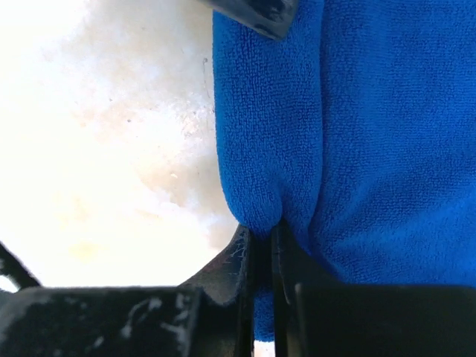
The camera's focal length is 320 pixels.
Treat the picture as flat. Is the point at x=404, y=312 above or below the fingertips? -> Below.
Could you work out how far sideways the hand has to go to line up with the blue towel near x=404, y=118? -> 5.8 cm right.
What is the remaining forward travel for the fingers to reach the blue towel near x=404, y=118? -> 2.7 cm.
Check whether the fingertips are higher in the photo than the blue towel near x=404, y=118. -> No.
